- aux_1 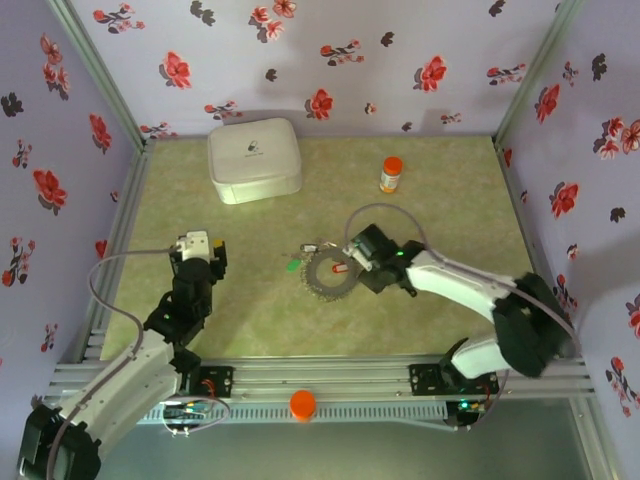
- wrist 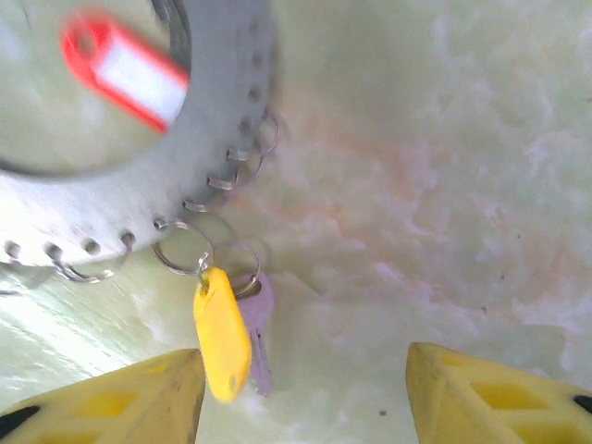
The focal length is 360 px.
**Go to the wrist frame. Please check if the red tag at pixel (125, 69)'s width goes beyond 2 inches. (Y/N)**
N

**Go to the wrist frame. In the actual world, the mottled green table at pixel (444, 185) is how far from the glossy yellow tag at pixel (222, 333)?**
4.7 inches

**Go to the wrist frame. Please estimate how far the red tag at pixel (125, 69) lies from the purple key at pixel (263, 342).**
4.5 inches

